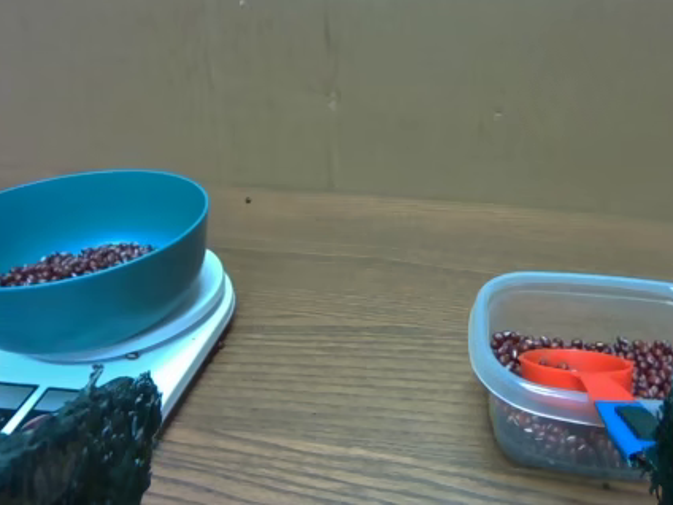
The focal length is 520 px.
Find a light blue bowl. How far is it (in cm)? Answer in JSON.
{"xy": [84, 210], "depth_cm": 40.4}
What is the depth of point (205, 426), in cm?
31.5
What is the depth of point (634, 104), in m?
0.56
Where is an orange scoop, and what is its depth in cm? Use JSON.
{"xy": [599, 375], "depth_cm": 26.7}
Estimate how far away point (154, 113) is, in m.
0.64
